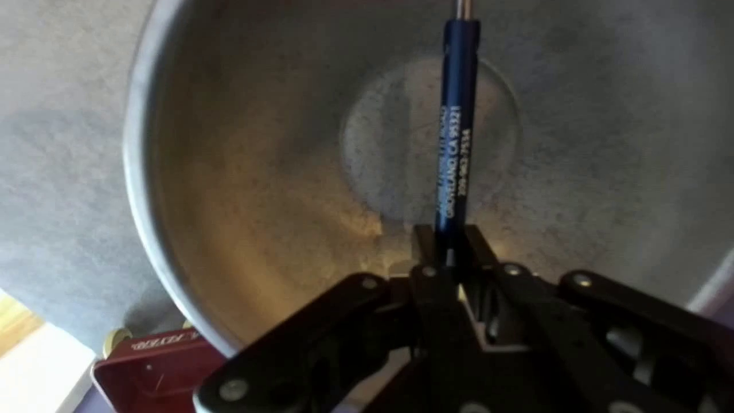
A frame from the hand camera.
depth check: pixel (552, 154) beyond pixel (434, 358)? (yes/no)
yes
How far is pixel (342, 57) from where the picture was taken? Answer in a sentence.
In camera coordinates, pixel (342, 57) has a depth of 0.157 meters.
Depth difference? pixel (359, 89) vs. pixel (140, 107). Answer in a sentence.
Pixel (359, 89) is farther from the camera than pixel (140, 107) by 0.060 meters.
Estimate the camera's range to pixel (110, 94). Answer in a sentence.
From the lens, pixel (110, 94) is about 0.193 meters away.
